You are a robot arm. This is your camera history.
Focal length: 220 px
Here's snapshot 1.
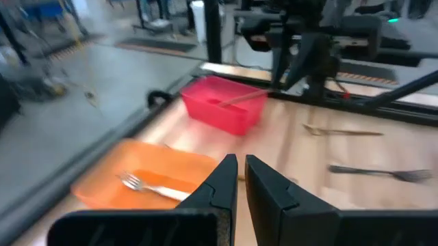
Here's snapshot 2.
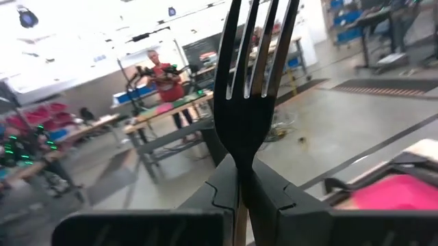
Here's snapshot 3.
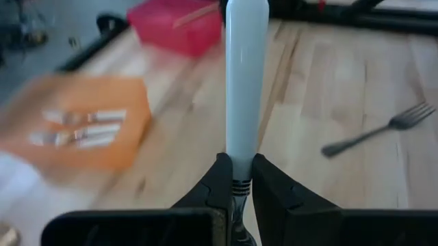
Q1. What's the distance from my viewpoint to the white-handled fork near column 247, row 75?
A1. 0.084 metres

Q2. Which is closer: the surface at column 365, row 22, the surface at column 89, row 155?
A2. The surface at column 89, row 155

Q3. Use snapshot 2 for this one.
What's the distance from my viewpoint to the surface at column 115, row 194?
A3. 3.065 metres

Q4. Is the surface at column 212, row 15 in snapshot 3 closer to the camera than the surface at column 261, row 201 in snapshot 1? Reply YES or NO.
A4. NO

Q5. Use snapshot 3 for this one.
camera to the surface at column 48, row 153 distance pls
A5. 0.290 metres

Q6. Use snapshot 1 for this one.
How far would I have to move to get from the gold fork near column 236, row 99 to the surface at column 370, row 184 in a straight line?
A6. 0.346 metres

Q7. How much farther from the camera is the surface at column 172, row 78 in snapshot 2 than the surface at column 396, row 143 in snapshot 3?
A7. 3.112 metres

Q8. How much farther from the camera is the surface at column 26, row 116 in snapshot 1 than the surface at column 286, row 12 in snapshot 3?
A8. 1.628 metres

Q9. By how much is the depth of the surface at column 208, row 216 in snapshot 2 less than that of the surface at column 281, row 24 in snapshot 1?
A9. 0.277 metres

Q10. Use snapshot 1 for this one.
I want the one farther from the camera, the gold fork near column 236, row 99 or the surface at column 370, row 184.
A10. The gold fork near column 236, row 99

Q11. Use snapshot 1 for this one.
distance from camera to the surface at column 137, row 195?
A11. 0.382 metres

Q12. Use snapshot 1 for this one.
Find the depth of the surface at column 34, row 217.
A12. 0.343 metres

